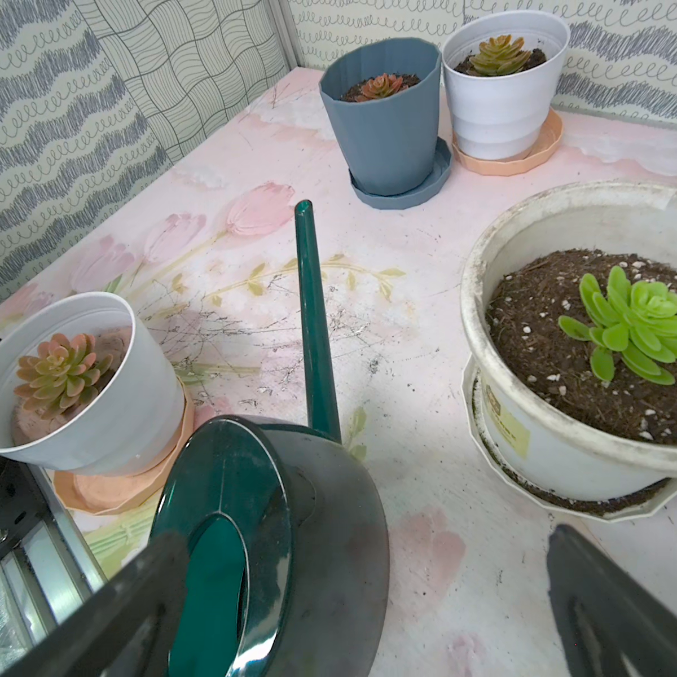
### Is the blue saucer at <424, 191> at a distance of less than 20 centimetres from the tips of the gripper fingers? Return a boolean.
False

